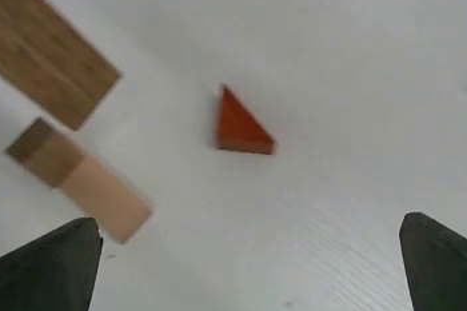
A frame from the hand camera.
The small brown block @ x=43, y=154: still ahead of the fingertips after they advance 10 inches in the direction they face? Yes or no?
no

Determine if the small brown block @ x=43, y=154 is positioned left of the end effector. Yes or no?
yes

